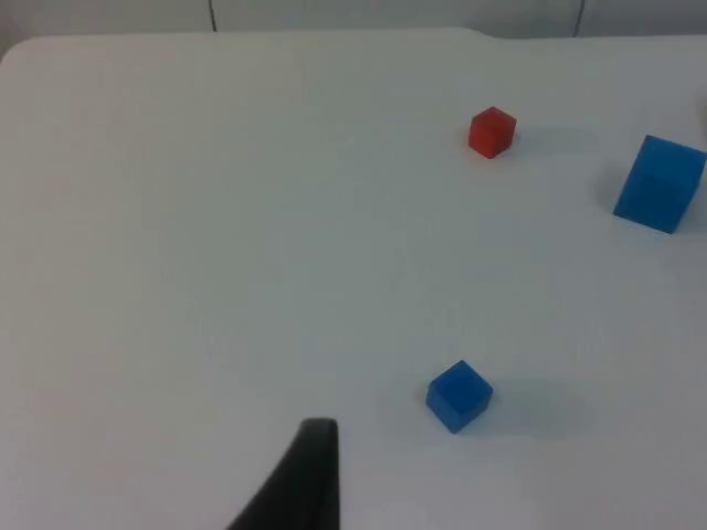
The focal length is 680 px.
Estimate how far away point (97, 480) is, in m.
0.406
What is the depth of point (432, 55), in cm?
70.6
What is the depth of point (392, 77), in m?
0.680
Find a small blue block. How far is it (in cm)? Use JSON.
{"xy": [460, 394], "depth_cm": 42.0}
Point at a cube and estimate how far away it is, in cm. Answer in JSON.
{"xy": [492, 129], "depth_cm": 58.2}
